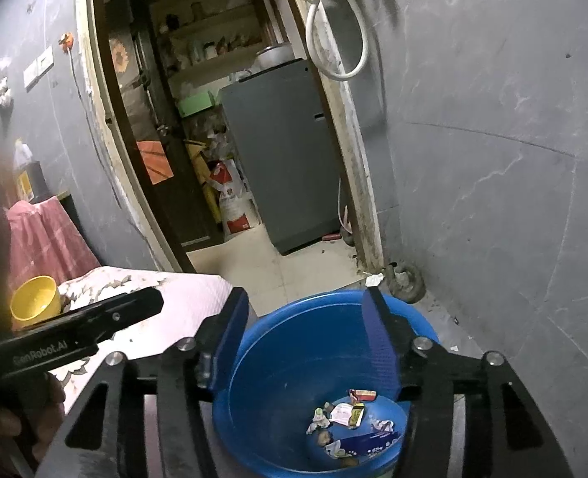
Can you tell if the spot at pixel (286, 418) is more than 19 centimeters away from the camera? yes
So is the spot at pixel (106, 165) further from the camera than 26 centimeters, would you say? yes
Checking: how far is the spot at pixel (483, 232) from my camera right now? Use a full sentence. The range from the camera to the spot at pixel (483, 232) is 44.7 centimeters.
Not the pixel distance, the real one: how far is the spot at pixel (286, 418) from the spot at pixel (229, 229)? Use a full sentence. The distance separating the spot at pixel (286, 418) and the spot at pixel (229, 229) is roughly 145.5 centimeters.
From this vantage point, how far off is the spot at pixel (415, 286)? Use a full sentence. From the viewpoint of this photo, the spot at pixel (415, 286) is 80.3 centimeters away.
